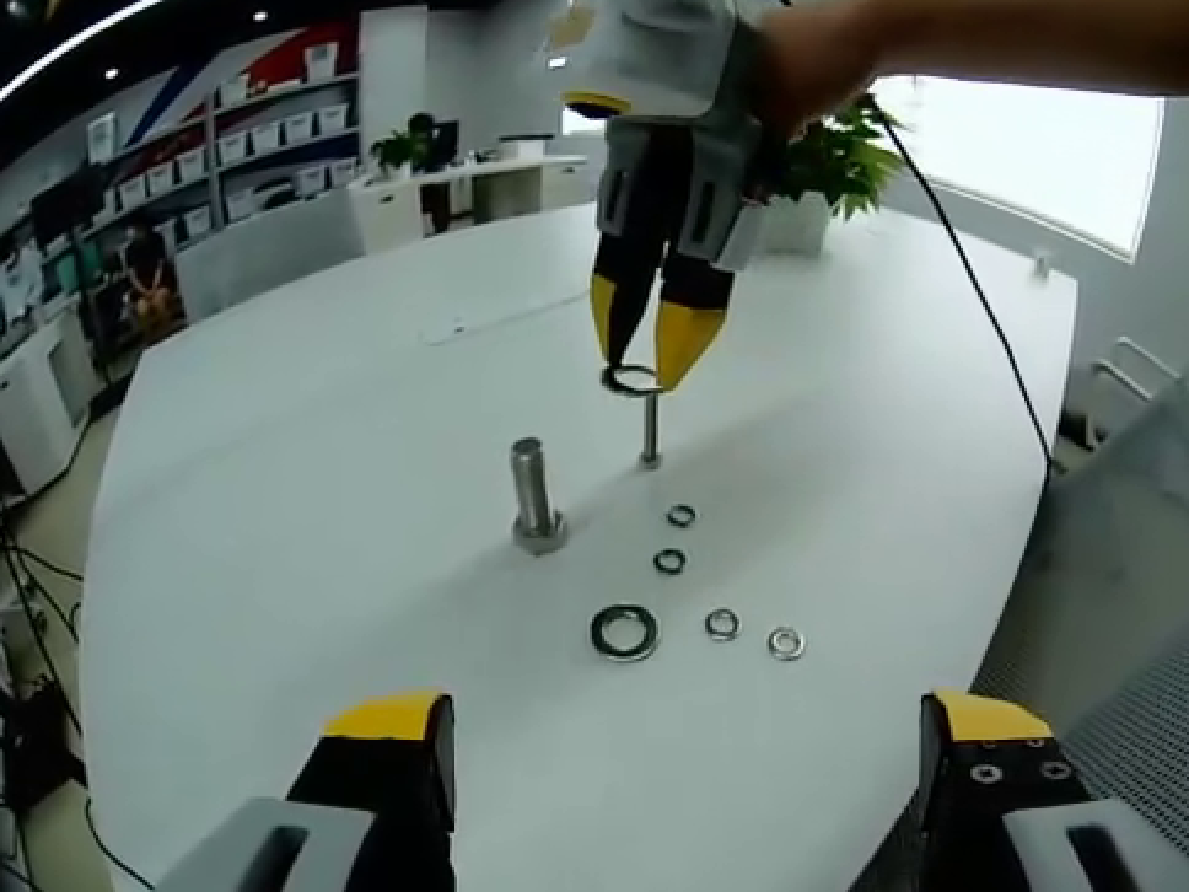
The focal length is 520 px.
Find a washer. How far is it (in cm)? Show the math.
Pixel: (612, 613)
Edge pixels: (590, 633), (659, 633)
Size in pixels = 659 - 590 = 69 px
Actual size ≈ 3.6 cm
Distance = focal length * actual size / size in pixels = 520 * 3.6 / 69 = 27.1 cm
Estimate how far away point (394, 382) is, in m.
0.457
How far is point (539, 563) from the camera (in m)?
0.295
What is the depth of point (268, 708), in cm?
19.2
